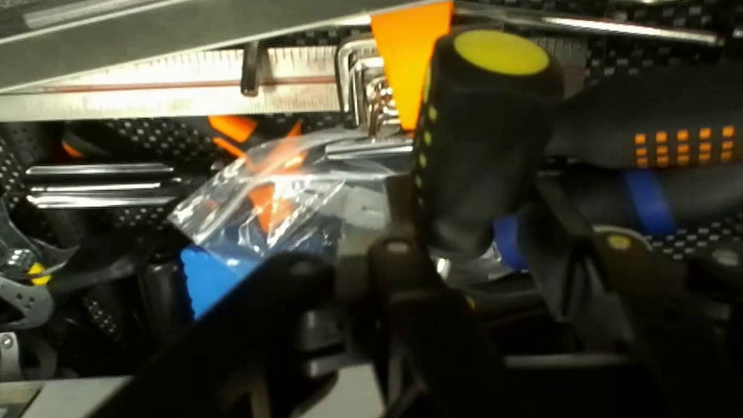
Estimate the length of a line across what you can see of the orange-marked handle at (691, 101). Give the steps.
Physical size ≈ 3.4 cm
Endpoints: (687, 66), (700, 165)
Size in pixels = √((700 - 687)² + (165 - 66)²) = 100 px
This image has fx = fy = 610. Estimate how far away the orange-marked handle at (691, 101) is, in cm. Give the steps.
Distance from the camera = focal length · physical size / size in pixels = 610 · 3.4 / 100 = 20.7 cm
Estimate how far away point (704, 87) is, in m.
0.195
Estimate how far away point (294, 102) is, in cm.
24.6
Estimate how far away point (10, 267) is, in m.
0.303
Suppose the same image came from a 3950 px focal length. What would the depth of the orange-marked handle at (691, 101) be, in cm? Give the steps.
Distance from the camera = focal length · physical size / size in pixels = 3950 · 3.4 / 100 = 134.3 cm
